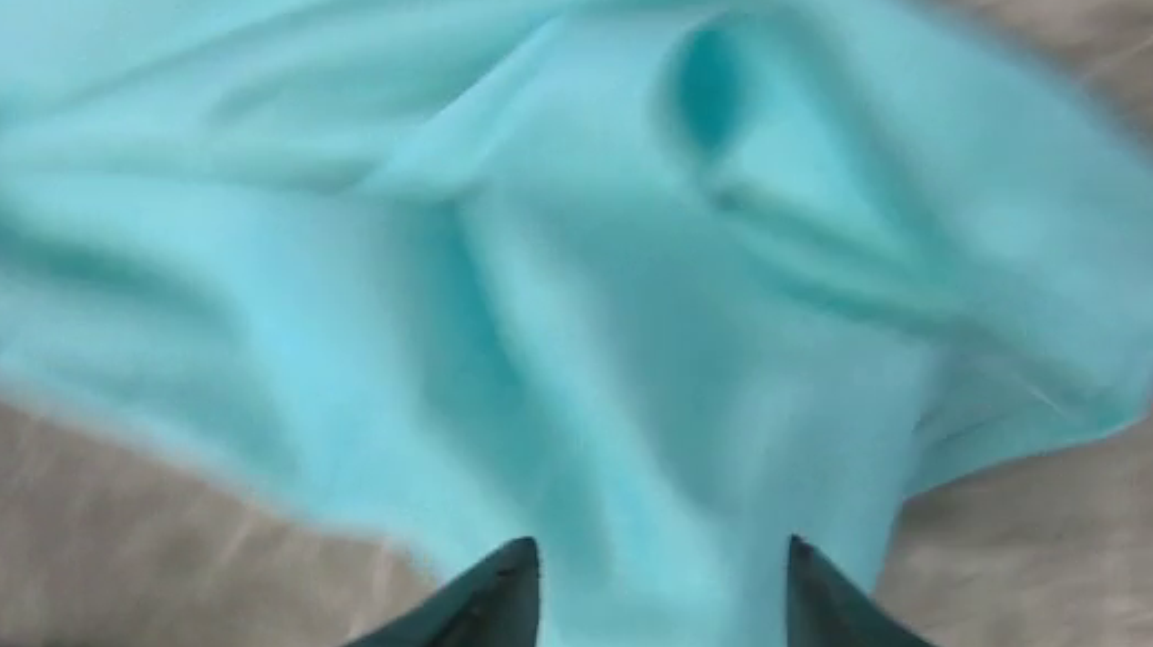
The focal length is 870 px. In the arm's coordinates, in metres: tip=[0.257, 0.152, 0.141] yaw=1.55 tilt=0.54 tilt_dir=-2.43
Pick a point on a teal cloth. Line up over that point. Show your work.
Teal cloth: pixel (650, 247)
Where the gripper would land: (831, 339)
Error right in the picture ≈ -0.053 m
Error up in the picture ≈ 0.022 m
Picture right, in the arm's axes = (cos(yaw), sin(yaw)) = (cos(1.55), sin(1.55)) = (0.021, 1.000)
Picture up, in the arm's axes = (-sin(yaw), cos(yaw)) = (-1.000, 0.021)
Move = error right × picture right + error up × picture up = -0.053 × (0.021, 1.000) + 0.022 × (-1.000, 0.021) = (-0.023, -0.053) m
Target = tip + move = (0.257, 0.152) + (-0.023, -0.053) = (0.234, 0.099) m
Length of the move = √((-0.023)² + (-0.053)²) = 0.058 m
Lined up before moving (within 0.02 m)? 0.058 ≥ 0.02, so no
